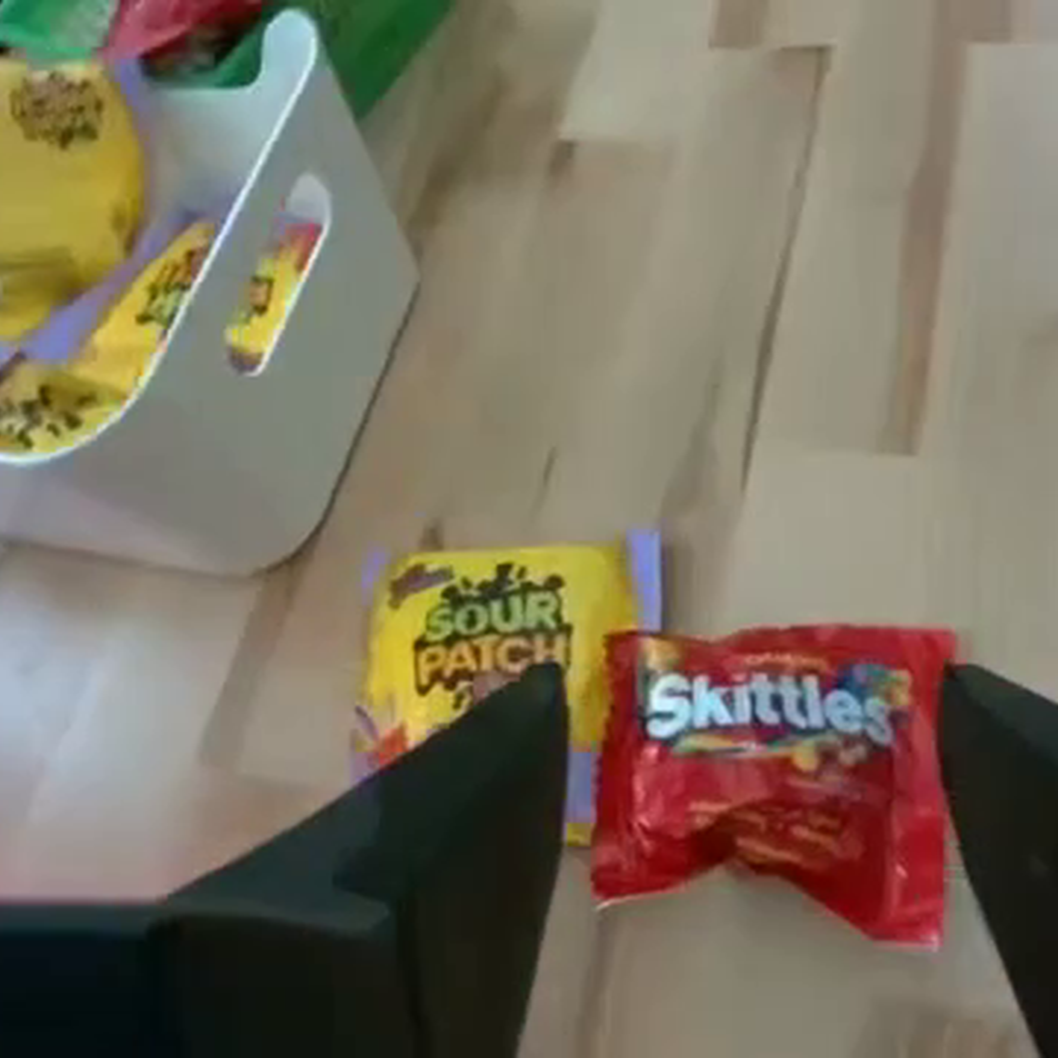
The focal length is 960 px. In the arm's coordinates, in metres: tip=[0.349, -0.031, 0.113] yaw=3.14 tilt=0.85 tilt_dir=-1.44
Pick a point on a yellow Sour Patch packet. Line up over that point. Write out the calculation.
Yellow Sour Patch packet: pixel (492, 648)
Going straight down, the gripper lands at: (798, 859)
Gap right in the image ≈ -0.069 m
Gap up in the image ≈ 0.051 m
Image right, in the arm's axes = (cos(yaw), sin(yaw)) = (cos(3.14), sin(3.14)) = (-1.000, 0.002)
Image up, in the arm's axes = (-sin(yaw), cos(yaw)) = (-0.002, -1.000)
Move = gap right × image right + gap up × image up = -0.069 × (-1.000, 0.002) + 0.051 × (-0.002, -1.000) = (0.069, -0.051) m
Goal = tip + move = (0.349, -0.031) + (0.069, -0.051) = (0.418, -0.082) m
Distance to move = √(0.069² + (-0.051)²) = 0.086 m
Lined up before the move (within 0.02 m)? 0.086 ≥ 0.02, so no
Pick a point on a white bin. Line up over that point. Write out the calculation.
White bin: pixel (280, 442)
Going straight down, the gripper lands at: (798, 859)
Gap right in the image ≈ -0.125 m
Gap up in the image ≈ 0.104 m
Image right, in the arm's axes = (cos(yaw), sin(yaw)) = (cos(3.14), sin(3.14)) = (-1.000, 0.002)
Image up, in the arm's axes = (-sin(yaw), cos(yaw)) = (-0.002, -1.000)
Move = gap right × image right + gap up × image up = -0.125 × (-1.000, 0.002) + 0.104 × (-0.002, -1.000) = (0.125, -0.104) m
Goal = tip + move = (0.349, -0.031) + (0.125, -0.104) = (0.474, -0.135) m
Distance to move = √(0.125² + (-0.104)²) = 0.163 m
Lined up before the move (within 0.02 m)? 0.163 ≥ 0.02, so no
